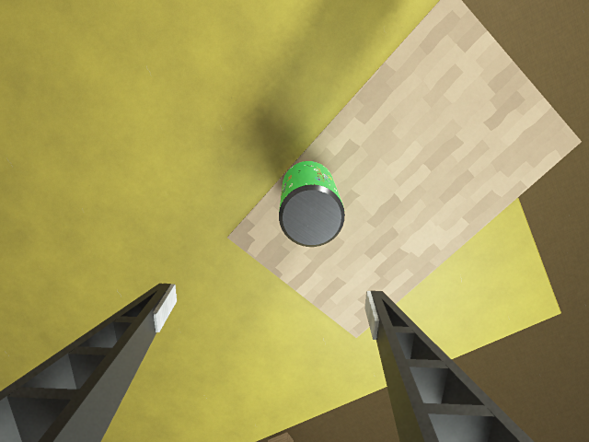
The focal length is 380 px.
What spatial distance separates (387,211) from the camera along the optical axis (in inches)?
19.60

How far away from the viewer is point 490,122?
458mm

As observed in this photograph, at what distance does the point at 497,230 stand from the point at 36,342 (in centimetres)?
69.3

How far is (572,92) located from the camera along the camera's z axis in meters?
1.201

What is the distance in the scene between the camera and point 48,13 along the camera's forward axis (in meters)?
0.419

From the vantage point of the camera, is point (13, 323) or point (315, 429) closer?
point (13, 323)

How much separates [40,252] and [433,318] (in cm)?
56.8

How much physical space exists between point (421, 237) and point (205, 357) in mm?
371

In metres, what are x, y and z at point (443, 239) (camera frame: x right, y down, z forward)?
(0.202, 0.026, 0.512)

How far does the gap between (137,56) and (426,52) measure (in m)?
0.332

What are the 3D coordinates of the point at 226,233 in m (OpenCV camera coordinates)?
(-0.092, 0.017, 0.512)

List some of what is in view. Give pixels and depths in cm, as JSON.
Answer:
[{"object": "can", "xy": [310, 205], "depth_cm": 36.7}]

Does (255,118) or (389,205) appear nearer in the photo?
(255,118)

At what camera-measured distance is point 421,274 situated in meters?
0.531

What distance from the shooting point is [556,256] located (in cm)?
140.3

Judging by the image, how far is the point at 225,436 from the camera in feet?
2.110

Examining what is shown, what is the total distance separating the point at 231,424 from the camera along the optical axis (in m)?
0.633

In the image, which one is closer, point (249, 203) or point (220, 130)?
point (220, 130)
